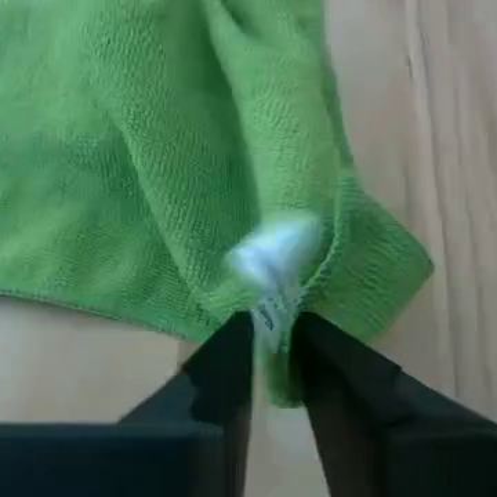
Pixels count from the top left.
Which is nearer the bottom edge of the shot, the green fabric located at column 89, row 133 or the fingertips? The fingertips are nearer the bottom of the shot than the green fabric located at column 89, row 133.
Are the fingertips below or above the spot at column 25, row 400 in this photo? In the photo, the fingertips are above the spot at column 25, row 400.
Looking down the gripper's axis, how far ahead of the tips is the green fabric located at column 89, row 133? Something like 0.086 meters.
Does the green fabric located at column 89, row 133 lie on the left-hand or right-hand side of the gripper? Going by the photo, left.
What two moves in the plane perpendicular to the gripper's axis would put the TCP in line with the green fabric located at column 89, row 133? It's 0.069 meters left and 0.039 meters up.
